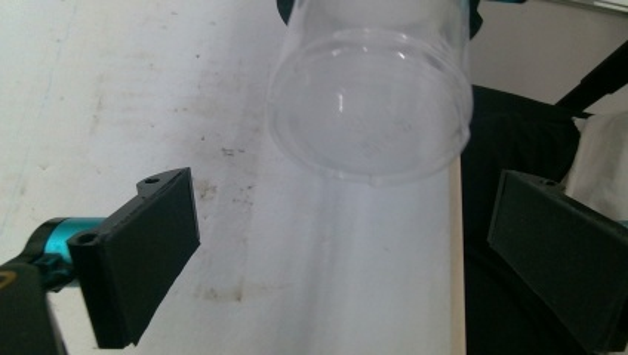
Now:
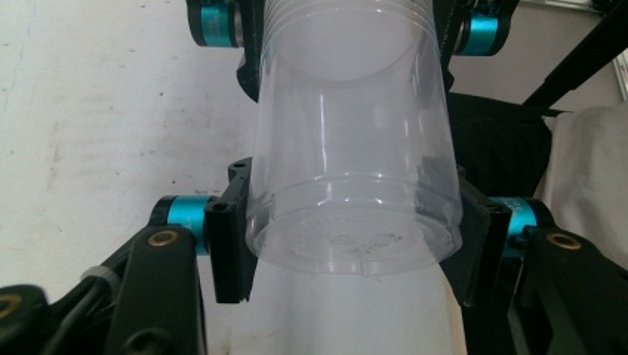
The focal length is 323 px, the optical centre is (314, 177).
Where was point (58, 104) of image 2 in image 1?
[104, 57]
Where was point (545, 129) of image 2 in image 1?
[574, 130]
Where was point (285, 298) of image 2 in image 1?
[296, 255]
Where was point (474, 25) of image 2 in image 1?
out of view
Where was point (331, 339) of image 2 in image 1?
[335, 298]
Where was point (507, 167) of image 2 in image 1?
[528, 163]
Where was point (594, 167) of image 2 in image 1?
[620, 170]
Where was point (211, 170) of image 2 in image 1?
[238, 131]
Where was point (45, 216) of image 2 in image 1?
[86, 158]
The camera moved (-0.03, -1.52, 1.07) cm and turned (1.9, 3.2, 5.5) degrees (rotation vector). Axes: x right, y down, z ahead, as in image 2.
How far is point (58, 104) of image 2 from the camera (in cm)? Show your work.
Match in image 1: (104, 57)
Lens distortion: small
Without the rotation = (104, 57) rotated by (-1.9, -3.2, -5.5) degrees = (69, 87)
Parallax in y = 87 - 104 = -17 px
Pixels from centre = 87 - 177 = -90 px
Depth = (focal length · move down - pixels from centre · move ahead) / parallax = (323 · (-1.52) - (-90) · 1.07) / (-17) = (-490.96 - (-96.3)) / (-17) = -394.66 / (-17) = 23.2 cm
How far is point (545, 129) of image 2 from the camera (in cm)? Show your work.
Match in image 1: (574, 130)
Lens distortion: small
Without the rotation = (574, 130) rotated by (-1.9, -3.2, -5.5) degrees = (539, 120)
Parallax in y = 120 - 129 = -9 px, too small to triangulate
Depth ≈ 40.3 cm
